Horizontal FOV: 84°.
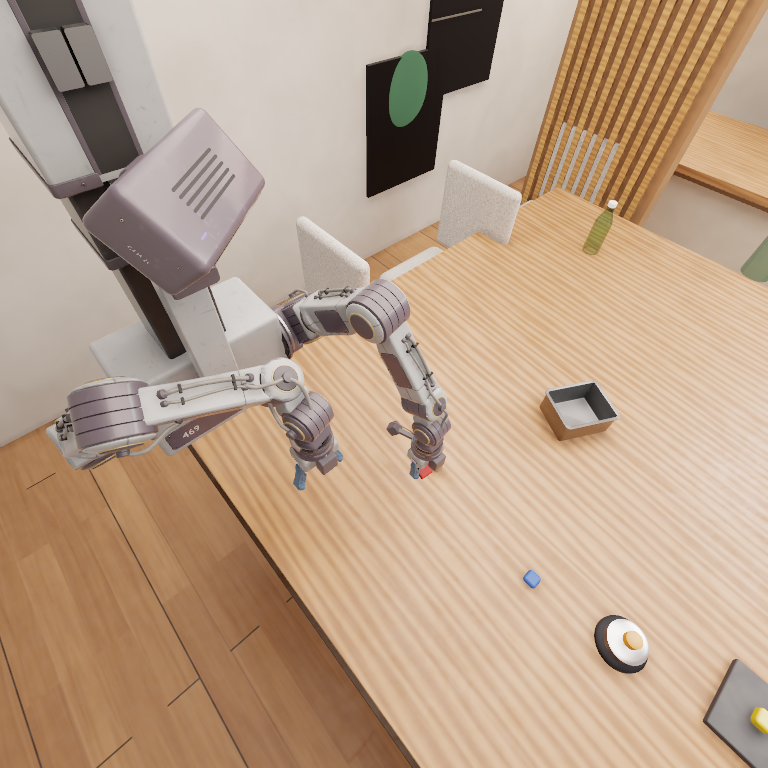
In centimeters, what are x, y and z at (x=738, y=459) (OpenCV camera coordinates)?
(102.0, 21.7, 122.5)

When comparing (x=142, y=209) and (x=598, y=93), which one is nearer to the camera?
(x=142, y=209)

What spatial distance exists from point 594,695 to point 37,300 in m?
2.42

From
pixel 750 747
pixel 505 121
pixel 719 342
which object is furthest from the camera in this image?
pixel 505 121

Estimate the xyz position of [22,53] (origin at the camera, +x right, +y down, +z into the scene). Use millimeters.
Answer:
(-324, -296, 381)

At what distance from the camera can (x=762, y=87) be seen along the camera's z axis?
2896mm

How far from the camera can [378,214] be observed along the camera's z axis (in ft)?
9.86

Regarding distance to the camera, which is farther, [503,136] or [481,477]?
[503,136]

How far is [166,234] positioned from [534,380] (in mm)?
1216

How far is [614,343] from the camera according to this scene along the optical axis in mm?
1489

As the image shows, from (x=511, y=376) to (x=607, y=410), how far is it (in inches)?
11.62

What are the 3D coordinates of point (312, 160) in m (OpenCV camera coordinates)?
(-0.400, -1.249, 2.379)

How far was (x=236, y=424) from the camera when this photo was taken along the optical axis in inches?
48.96

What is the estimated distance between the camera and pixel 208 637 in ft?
5.57

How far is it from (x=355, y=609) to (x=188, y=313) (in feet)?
2.42

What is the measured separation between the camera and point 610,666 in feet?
2.98

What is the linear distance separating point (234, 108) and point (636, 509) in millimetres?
2235

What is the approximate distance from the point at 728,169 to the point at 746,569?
227.6cm

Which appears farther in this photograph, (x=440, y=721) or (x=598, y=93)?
(x=598, y=93)

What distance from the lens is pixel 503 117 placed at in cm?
328.8

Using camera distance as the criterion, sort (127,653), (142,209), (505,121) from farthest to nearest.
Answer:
(505,121) → (127,653) → (142,209)

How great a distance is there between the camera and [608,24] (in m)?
1.76

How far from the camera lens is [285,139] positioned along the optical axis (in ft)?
7.20
